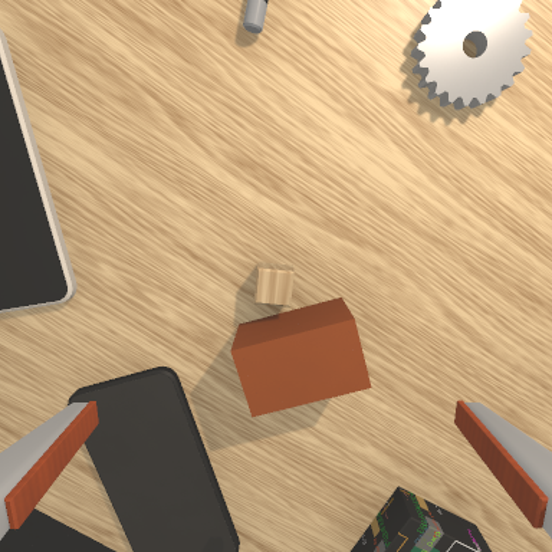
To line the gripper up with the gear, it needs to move 11 cm to the right.
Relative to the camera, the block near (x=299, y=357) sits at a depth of 19 cm.
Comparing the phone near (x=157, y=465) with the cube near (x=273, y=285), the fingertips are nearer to the cube.
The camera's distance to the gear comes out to 19 cm.
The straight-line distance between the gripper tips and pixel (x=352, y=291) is 14 cm.
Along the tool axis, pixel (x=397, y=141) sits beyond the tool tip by 13 cm.
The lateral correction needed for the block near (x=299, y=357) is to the right.
